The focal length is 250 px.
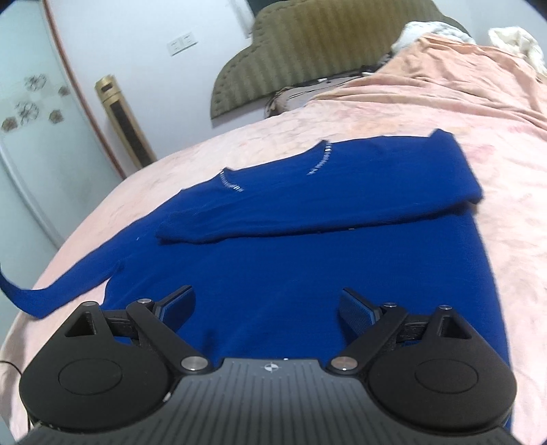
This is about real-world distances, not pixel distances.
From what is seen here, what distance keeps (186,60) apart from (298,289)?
60.00 inches

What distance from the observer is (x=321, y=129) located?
0.461 metres

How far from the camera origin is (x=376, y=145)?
0.318 meters

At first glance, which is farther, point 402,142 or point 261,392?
point 402,142

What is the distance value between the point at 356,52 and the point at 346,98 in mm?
1041

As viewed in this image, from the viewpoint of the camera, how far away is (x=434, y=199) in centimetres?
19.6

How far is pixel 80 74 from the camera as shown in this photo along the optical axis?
1.068 m

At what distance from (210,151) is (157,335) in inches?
24.14

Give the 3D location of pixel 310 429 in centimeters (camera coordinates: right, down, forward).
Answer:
(0.7, 3.7, 3.6)

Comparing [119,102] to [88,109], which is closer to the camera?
[119,102]

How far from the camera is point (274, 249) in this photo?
0.237 meters

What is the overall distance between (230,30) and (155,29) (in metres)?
0.466

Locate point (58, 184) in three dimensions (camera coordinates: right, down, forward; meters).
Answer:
(-1.067, -0.225, 0.926)

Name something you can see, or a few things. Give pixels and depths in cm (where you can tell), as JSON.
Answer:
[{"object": "pale glass door", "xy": [27, 137]}, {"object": "blue knit sweater", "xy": [308, 260], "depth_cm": 20.9}, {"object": "padded olive headboard", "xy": [308, 45], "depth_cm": 117.2}, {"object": "pink bedspread", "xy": [427, 113], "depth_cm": 35.0}]

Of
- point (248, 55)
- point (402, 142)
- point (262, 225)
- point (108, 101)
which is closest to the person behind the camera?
point (262, 225)

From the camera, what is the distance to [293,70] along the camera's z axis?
1.260m

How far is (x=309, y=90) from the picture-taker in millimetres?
1096

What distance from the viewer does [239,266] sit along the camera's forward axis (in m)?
0.235
